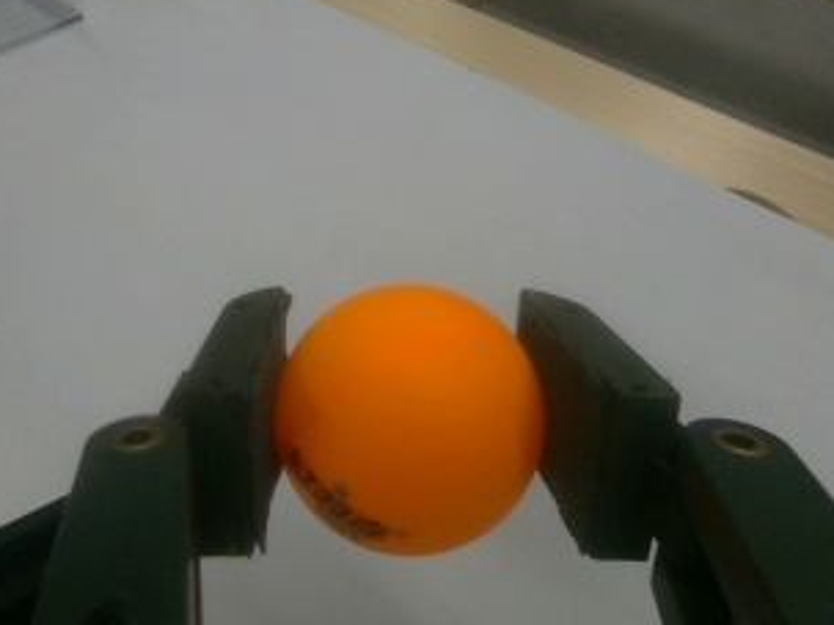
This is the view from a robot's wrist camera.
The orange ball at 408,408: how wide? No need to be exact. 4 cm
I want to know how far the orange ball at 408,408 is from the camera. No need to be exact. 7 cm
